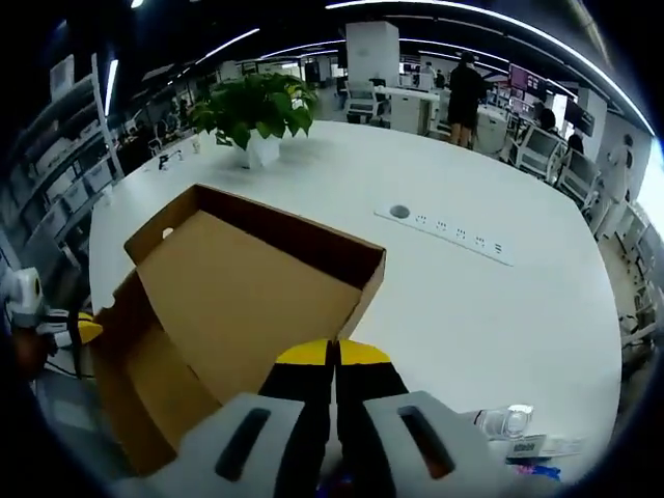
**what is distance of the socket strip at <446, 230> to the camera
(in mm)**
373 mm

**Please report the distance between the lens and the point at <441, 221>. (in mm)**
393 mm

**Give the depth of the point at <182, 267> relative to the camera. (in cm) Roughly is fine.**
21 cm

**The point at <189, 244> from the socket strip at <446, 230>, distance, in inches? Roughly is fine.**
17 in

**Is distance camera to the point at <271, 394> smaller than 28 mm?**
no

